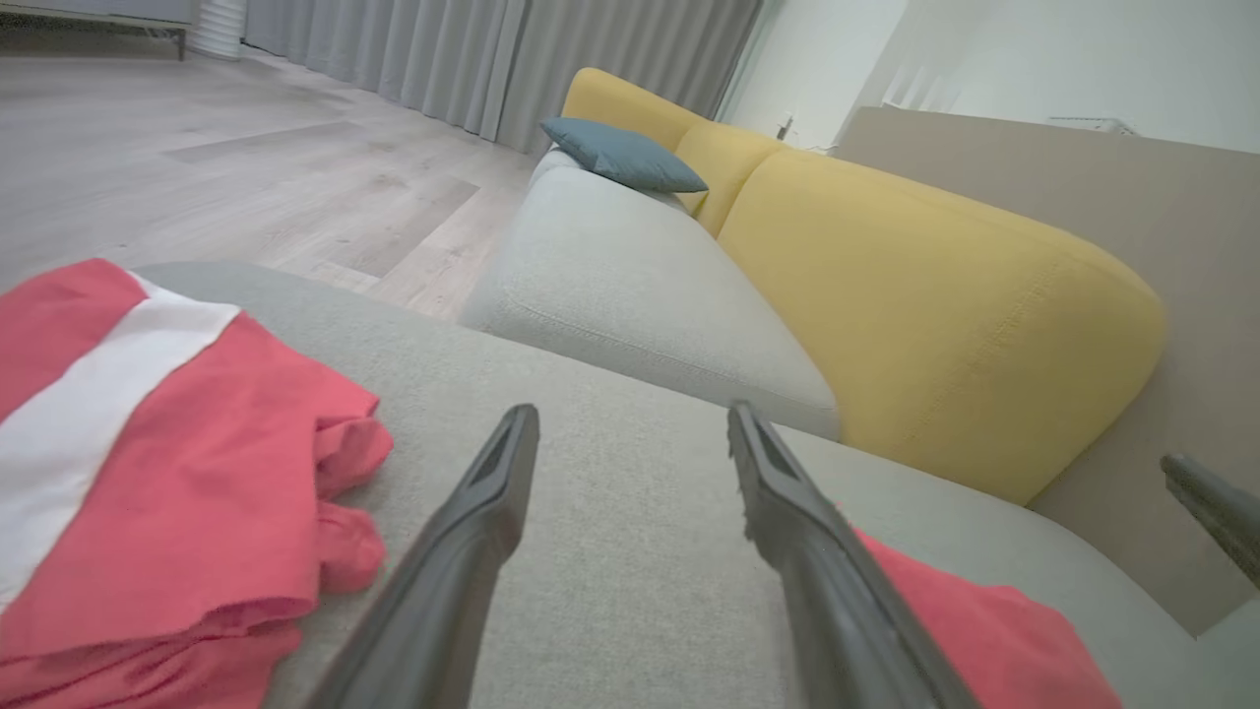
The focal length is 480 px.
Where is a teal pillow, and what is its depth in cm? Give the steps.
Location: (618, 154)
Endpoints: (543, 124), (707, 188)
Size in the image = sqrt((707 - 543)**2 + (188 - 124)**2) = 176 px
Real size ~ 63.2 cm
Distance from the camera = focal length * real size / size in the image = 480 * 63.2 / 176 = 172.4 cm
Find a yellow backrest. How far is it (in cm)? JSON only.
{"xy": [977, 326], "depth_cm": 61.0}
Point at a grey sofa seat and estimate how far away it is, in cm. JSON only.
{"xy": [636, 623], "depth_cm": 22.6}
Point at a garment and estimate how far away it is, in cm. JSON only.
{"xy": [190, 436], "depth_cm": 18.2}
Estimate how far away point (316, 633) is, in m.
0.173
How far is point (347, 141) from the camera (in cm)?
200.8
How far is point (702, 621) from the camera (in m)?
0.240
